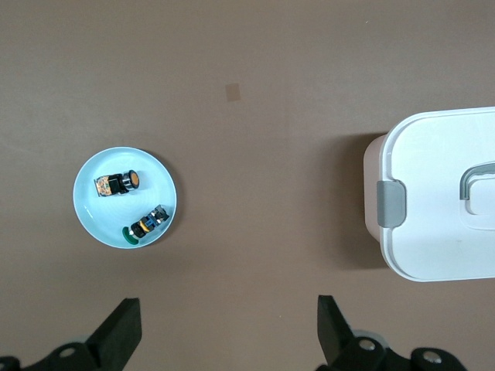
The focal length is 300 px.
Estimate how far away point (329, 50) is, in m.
0.528
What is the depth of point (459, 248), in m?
0.419
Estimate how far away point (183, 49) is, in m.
0.525
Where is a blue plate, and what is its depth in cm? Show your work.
Pixel: (104, 216)
Opposite edges: (73, 197), (175, 197)
Apparent span = 175 - 73 = 102 px
True span ≈ 18.7 cm
Depth = focal length * true span / apparent span = 300 * 18.7 / 102 = 55.0 cm
